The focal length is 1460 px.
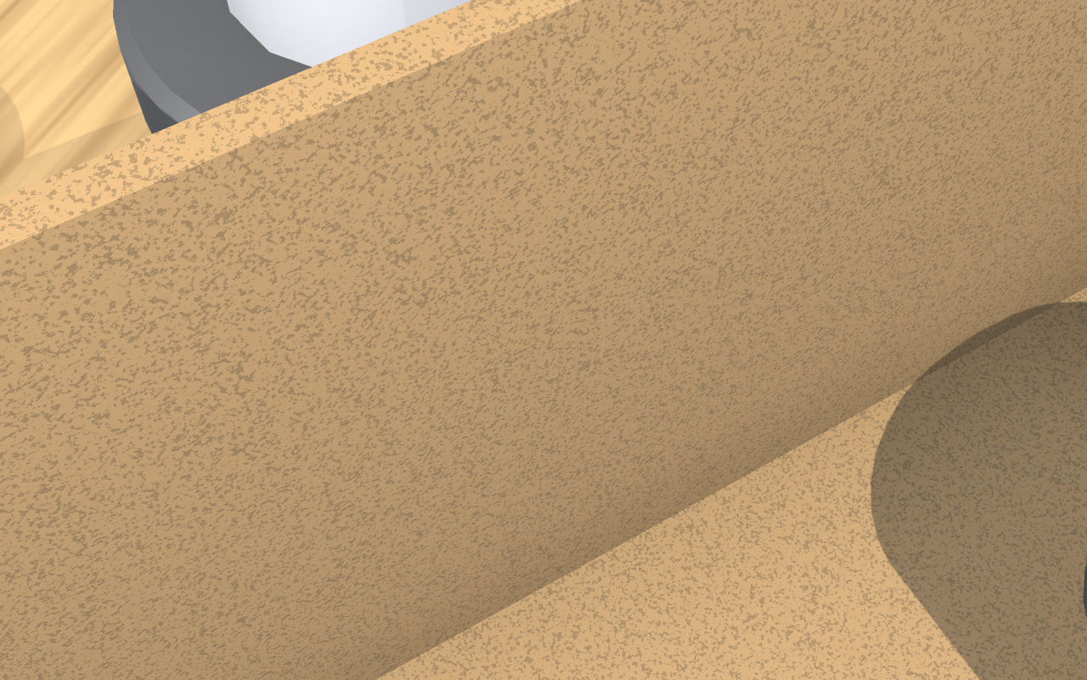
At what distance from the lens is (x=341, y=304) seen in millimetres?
201

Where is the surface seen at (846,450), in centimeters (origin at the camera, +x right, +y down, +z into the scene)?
(6.9, 2.5, 33.5)

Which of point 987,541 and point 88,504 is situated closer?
point 88,504

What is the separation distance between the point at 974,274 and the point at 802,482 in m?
0.060

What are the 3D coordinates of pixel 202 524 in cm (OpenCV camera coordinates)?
(-5.2, 2.8, 22.4)

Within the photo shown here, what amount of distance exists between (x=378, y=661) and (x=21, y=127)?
0.191m

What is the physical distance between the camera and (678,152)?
0.217m

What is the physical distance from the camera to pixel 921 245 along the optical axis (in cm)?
28.9

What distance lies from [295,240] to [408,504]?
0.268ft

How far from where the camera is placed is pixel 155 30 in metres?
0.368

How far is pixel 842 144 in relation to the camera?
242 mm

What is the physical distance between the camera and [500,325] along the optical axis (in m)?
0.227

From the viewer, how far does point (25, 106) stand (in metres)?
0.401

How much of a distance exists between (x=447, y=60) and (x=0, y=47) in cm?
28.2

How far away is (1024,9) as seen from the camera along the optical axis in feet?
0.789

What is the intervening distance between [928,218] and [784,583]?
8.7 cm

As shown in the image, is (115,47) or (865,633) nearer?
(865,633)

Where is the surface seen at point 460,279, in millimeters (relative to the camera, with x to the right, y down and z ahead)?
(-12, -9, 212)

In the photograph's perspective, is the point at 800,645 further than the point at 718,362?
Yes

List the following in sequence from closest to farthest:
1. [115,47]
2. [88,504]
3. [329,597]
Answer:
1. [88,504]
2. [329,597]
3. [115,47]

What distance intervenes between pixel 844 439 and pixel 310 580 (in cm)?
13.7

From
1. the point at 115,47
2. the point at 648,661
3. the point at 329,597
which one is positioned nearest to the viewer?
the point at 329,597

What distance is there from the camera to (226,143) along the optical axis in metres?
0.168
